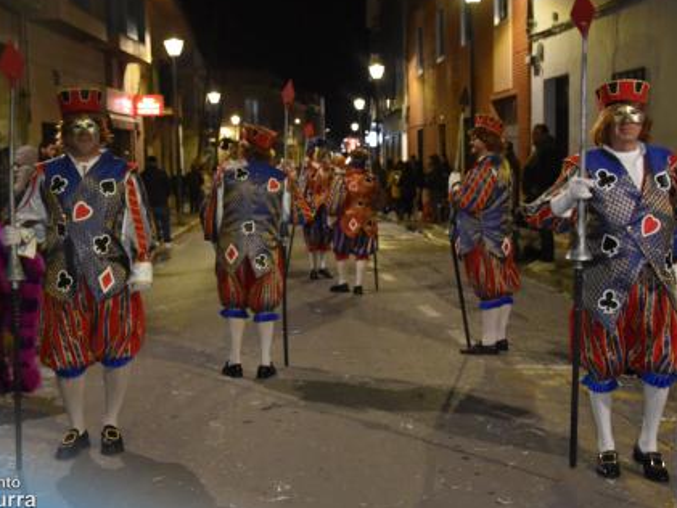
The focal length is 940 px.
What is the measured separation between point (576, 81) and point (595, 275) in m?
13.4

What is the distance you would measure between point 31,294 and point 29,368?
1.75 feet

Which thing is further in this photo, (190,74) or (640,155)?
(190,74)

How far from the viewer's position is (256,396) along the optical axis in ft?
22.0

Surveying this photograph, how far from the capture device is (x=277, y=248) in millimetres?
7174

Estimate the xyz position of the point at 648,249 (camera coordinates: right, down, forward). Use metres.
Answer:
(1.58, -0.02, 4.81)

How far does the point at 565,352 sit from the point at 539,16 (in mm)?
13012

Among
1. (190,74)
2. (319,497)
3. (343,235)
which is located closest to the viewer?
(319,497)

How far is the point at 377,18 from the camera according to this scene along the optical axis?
2192 inches

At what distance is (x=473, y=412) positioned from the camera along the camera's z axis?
6258 mm

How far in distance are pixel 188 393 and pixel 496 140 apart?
3210mm

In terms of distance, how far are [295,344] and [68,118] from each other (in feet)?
12.8

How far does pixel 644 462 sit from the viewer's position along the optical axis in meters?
5.07

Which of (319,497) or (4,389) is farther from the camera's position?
(4,389)

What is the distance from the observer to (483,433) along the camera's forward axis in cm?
579

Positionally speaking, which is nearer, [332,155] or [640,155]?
[640,155]

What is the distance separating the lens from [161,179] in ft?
56.8

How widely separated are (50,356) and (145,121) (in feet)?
104

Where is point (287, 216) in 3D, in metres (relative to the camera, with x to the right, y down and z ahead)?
(-0.41, -0.30, 7.38)

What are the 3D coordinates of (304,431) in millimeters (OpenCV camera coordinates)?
(-211, 1107, 5838)

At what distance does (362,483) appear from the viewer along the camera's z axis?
4910 millimetres

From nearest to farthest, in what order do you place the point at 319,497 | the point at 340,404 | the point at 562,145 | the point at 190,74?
1. the point at 319,497
2. the point at 340,404
3. the point at 562,145
4. the point at 190,74

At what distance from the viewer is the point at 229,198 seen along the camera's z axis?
23.2 ft
